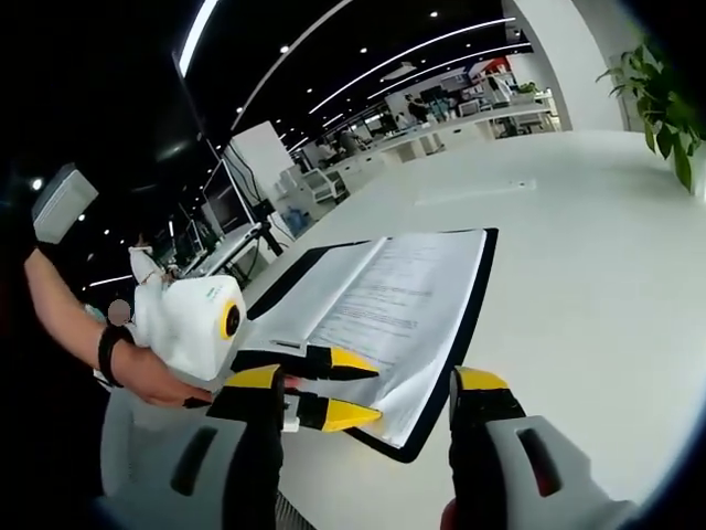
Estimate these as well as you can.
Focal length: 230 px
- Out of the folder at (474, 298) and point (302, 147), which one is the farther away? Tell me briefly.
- Point (302, 147) is farther.
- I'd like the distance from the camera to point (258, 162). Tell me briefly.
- It's about 3.916 m away.
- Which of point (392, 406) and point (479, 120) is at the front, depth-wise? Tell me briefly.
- Point (392, 406) is nearer the lens.
